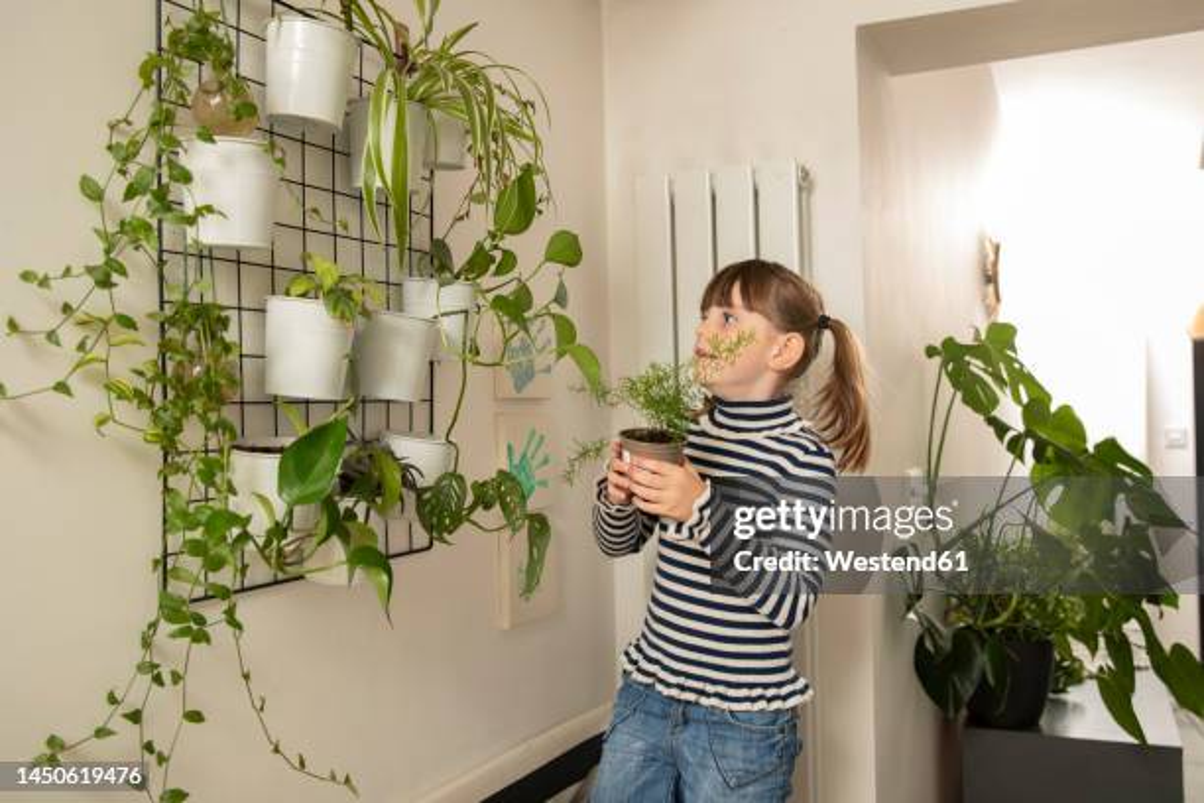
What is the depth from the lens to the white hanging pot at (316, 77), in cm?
111.5
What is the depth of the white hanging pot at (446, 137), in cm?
135.2
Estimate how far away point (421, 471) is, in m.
1.22
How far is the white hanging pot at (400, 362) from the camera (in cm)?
117.5
